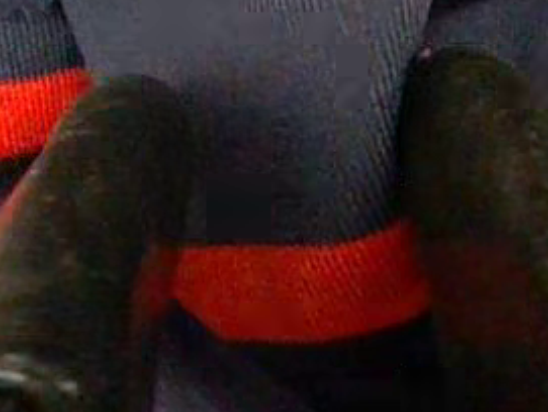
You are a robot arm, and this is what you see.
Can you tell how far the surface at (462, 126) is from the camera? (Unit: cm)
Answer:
8.1
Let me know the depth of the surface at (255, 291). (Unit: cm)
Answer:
10.6
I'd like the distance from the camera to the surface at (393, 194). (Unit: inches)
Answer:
3.9
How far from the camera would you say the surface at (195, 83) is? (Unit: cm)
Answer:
9.9
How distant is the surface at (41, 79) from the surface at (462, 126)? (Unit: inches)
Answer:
2.4
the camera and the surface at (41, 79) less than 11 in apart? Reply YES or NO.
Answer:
YES
